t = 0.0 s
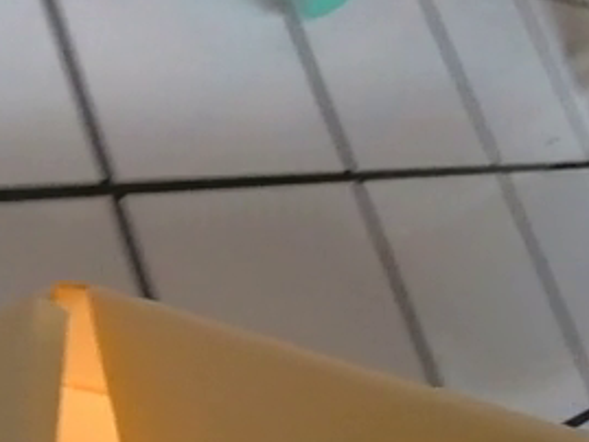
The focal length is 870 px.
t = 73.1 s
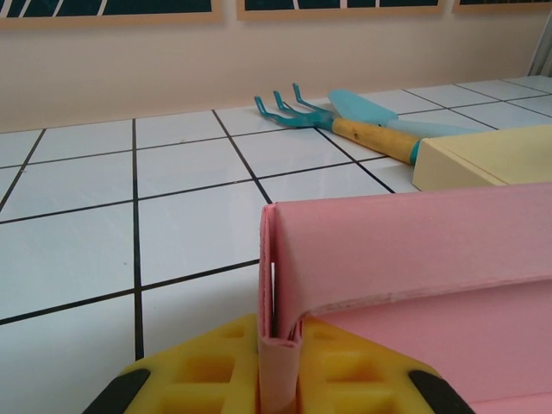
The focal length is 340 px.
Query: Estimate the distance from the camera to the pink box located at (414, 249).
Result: I'd say 7.0 cm.
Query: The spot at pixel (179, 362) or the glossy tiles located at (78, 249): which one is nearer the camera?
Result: The spot at pixel (179, 362) sits closer.
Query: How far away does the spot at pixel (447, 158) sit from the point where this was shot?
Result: Looks like 24.1 cm.
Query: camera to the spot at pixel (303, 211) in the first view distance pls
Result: 25.8 cm, roughly.
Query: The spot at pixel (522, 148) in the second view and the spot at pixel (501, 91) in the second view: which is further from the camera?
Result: The spot at pixel (501, 91) in the second view, it's more distant.
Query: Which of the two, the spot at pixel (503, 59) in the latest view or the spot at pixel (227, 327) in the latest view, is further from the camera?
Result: The spot at pixel (503, 59) in the latest view is further.
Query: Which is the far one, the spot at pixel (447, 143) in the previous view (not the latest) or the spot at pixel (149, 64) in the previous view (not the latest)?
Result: My answer is the spot at pixel (447, 143) in the previous view (not the latest).
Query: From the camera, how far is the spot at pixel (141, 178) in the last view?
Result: Around 30.0 cm.
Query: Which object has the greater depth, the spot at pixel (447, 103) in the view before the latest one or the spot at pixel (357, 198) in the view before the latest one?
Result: The more distant is the spot at pixel (447, 103) in the view before the latest one.
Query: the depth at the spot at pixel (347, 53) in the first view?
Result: Close to 31.3 cm.
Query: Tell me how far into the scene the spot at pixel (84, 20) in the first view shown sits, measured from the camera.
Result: 22.4 cm or so.
